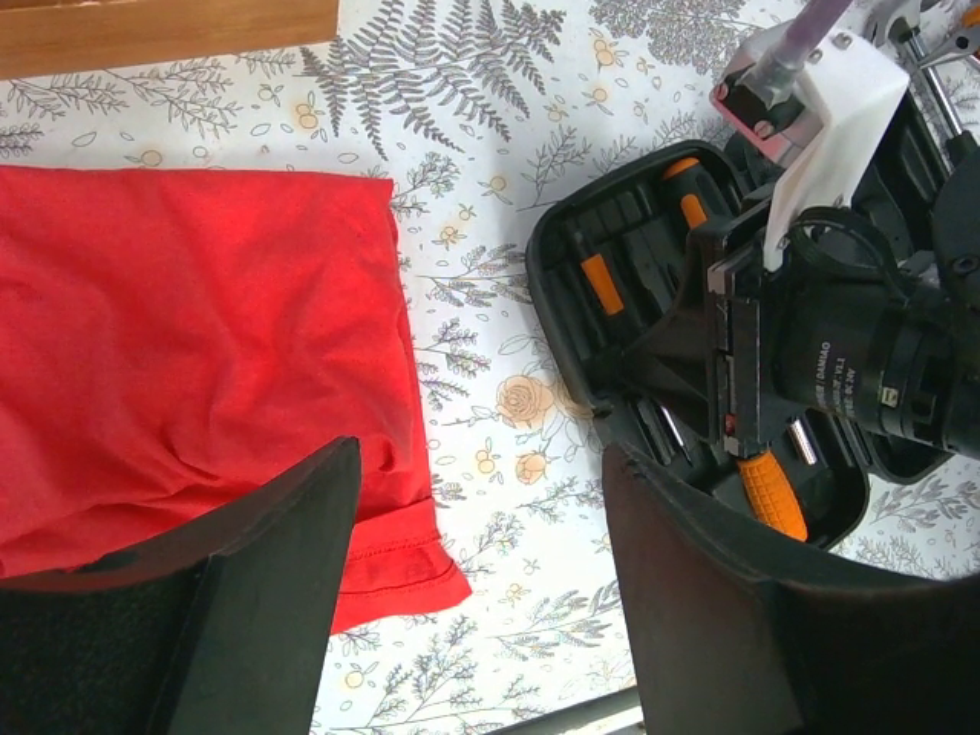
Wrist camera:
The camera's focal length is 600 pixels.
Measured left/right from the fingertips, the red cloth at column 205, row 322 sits 12.7 cm to the left.
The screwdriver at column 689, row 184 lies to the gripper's right.
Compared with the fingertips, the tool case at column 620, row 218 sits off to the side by 7.6 cm to the right.
